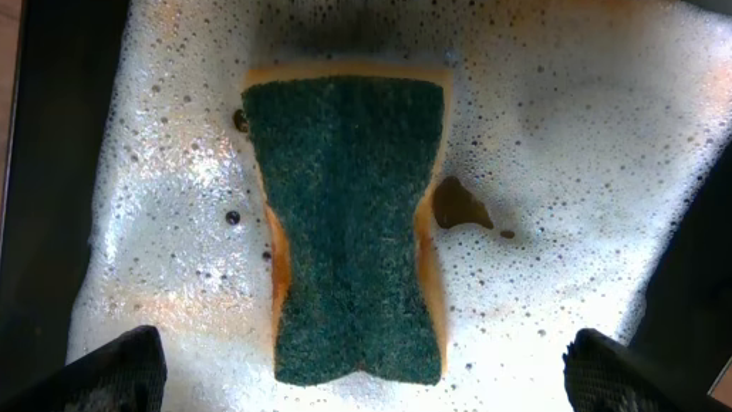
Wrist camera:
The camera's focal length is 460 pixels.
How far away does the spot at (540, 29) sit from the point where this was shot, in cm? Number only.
13.0
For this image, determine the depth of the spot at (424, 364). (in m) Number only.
0.140
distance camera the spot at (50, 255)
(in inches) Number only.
6.1
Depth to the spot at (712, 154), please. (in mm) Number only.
144
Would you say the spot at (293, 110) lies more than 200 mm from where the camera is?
no
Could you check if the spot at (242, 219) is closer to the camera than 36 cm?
yes
